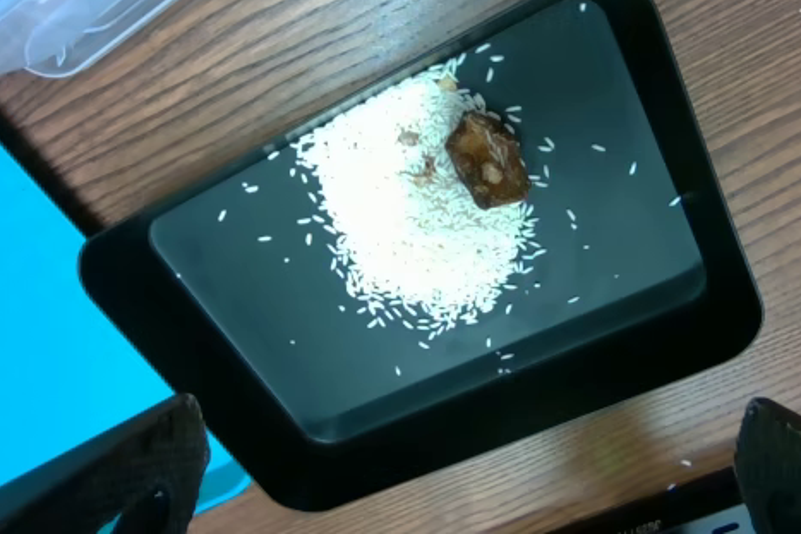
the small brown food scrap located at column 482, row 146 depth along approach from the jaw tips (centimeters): 16.1
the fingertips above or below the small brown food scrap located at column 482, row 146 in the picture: below
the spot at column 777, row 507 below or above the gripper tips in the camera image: below
